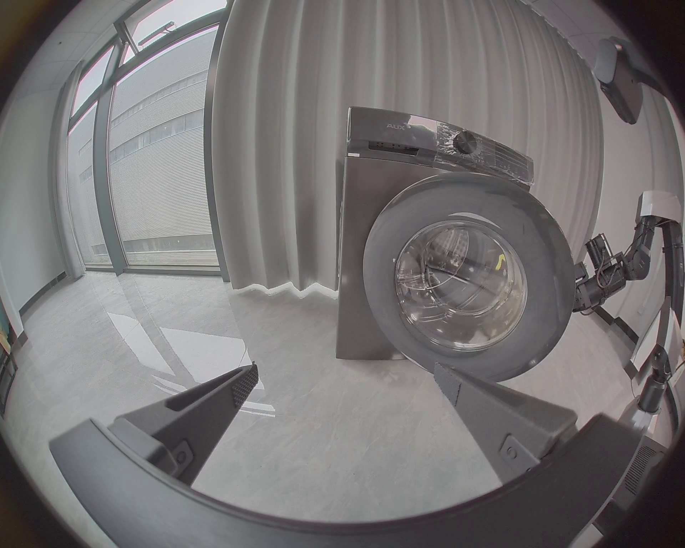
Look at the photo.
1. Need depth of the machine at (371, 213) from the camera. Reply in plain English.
The depth is 46.6 cm.
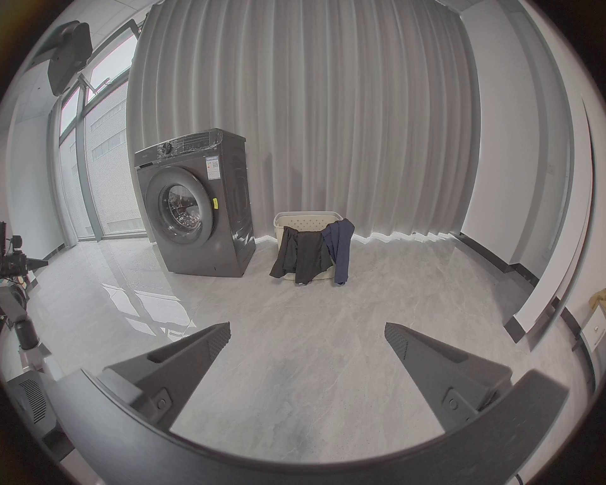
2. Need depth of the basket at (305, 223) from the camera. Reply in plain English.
The depth is 108.4 cm.
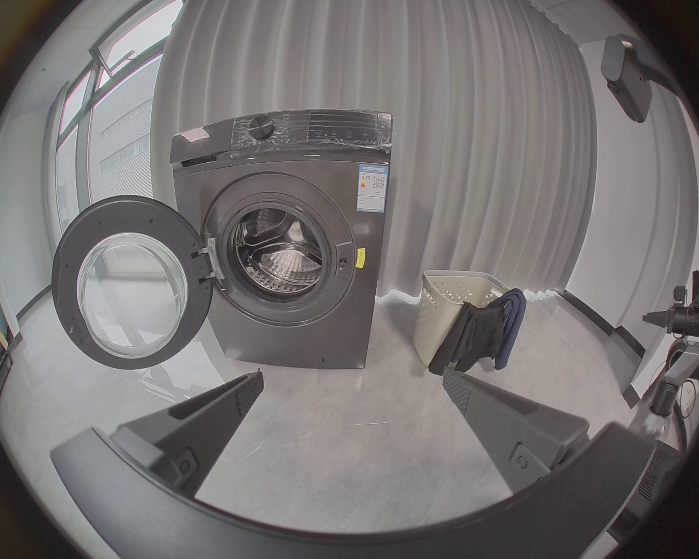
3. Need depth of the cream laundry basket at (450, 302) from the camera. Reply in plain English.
The depth is 58.5 cm.
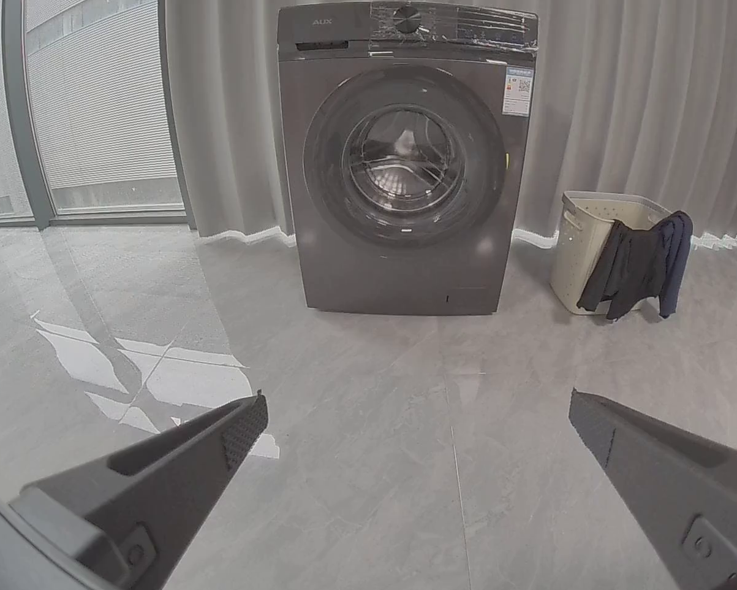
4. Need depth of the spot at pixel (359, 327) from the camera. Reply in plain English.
The depth is 99.1 cm.
